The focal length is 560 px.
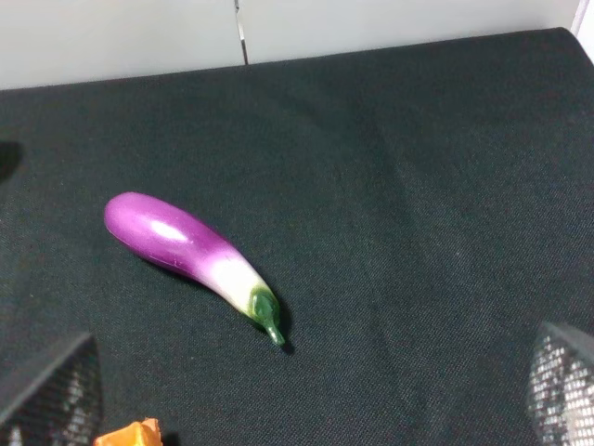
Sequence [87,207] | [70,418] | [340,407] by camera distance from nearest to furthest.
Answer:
[70,418]
[340,407]
[87,207]

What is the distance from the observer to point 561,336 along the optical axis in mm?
102

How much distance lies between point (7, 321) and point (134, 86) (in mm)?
304

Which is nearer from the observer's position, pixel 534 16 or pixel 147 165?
pixel 147 165

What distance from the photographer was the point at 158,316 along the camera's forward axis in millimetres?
437

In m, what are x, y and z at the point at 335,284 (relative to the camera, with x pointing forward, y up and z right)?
(0.445, -0.048, 0.029)

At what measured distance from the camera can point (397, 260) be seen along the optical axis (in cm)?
45.7

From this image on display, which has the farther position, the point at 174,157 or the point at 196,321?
the point at 174,157

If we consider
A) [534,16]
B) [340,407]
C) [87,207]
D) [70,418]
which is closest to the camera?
[70,418]

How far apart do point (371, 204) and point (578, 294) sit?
176 millimetres

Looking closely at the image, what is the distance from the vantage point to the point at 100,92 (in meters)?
0.635

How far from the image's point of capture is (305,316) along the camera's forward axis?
1.403 feet

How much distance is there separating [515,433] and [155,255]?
11.22 inches

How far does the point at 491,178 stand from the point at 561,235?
8.0 cm

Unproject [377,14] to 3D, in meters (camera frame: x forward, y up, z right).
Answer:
(0.634, 0.233, 0.087)

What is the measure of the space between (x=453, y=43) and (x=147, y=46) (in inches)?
13.72

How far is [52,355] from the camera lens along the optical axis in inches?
3.73

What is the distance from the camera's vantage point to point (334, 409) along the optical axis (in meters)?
0.379

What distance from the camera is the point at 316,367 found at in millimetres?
400

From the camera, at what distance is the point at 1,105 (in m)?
0.628

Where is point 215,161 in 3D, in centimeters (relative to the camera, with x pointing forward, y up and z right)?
(55.0, 6.1, -8.1)

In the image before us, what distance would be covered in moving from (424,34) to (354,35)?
8.3 centimetres
